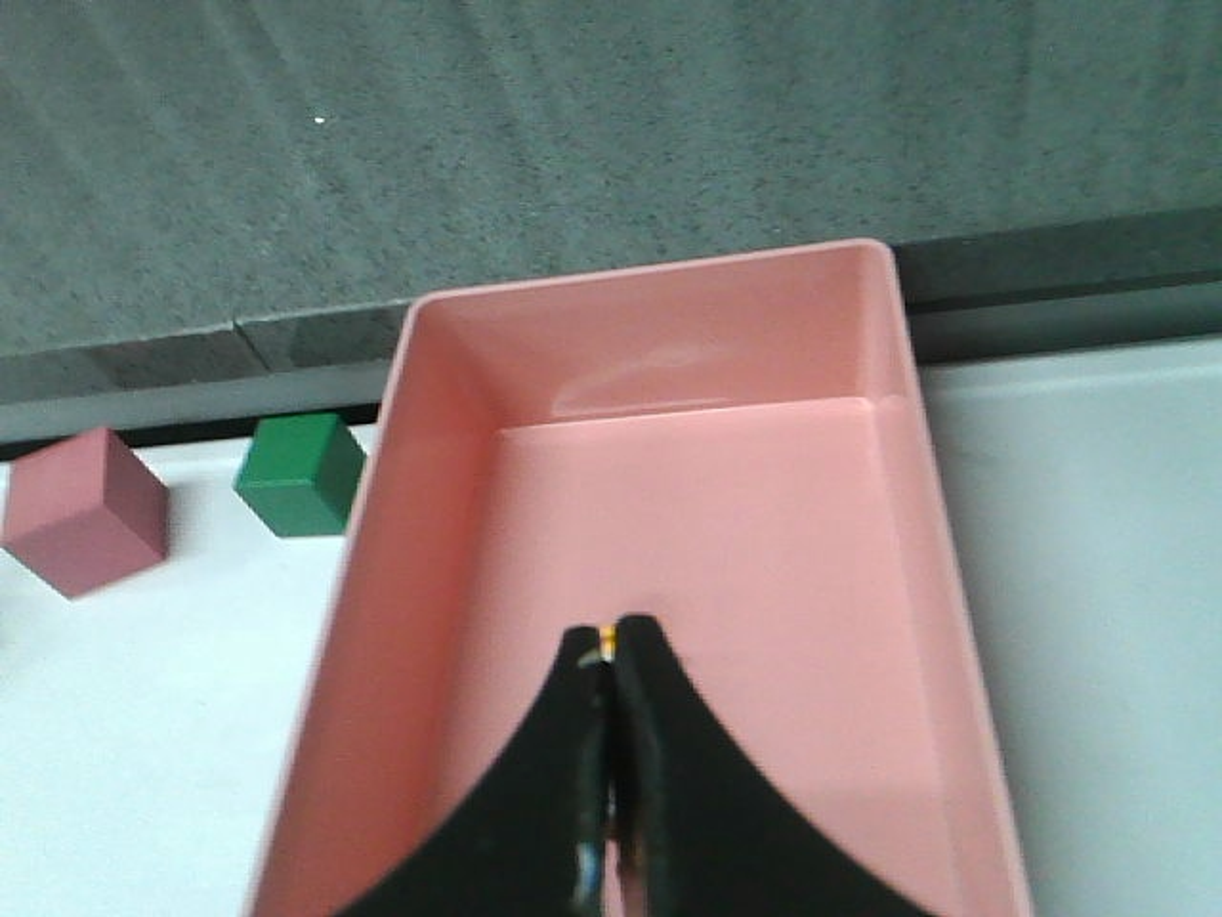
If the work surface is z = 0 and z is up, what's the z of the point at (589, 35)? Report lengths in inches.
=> 6.3 inches.
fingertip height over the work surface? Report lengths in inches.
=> 11.3 inches.
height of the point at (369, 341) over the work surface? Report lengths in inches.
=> 2.7 inches.
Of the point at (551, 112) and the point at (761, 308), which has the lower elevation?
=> The point at (761, 308).
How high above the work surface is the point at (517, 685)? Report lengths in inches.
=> 0.0 inches.
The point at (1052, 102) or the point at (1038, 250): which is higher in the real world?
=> The point at (1052, 102).
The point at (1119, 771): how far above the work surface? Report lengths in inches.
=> 0.0 inches.
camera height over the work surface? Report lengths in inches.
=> 15.5 inches.
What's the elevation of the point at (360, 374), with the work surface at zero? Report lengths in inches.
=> 1.7 inches.
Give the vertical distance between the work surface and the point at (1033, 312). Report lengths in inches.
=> 1.1 inches.
